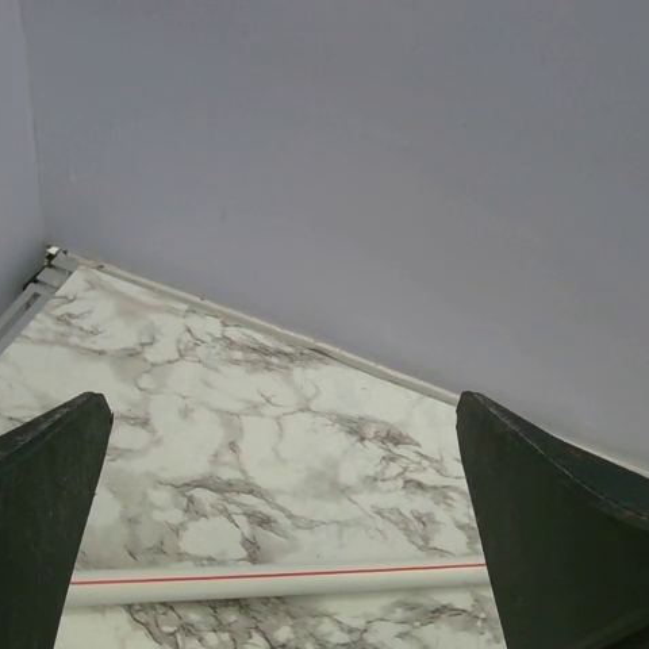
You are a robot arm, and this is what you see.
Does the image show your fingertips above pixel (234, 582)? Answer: Yes.
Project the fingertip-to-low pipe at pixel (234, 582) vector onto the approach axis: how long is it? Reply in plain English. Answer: Roughly 68 millimeters.
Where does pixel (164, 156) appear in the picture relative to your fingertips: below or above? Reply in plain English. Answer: In the picture, pixel (164, 156) is above the fingertips.
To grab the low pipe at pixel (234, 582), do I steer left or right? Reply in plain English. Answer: I'm going with left.
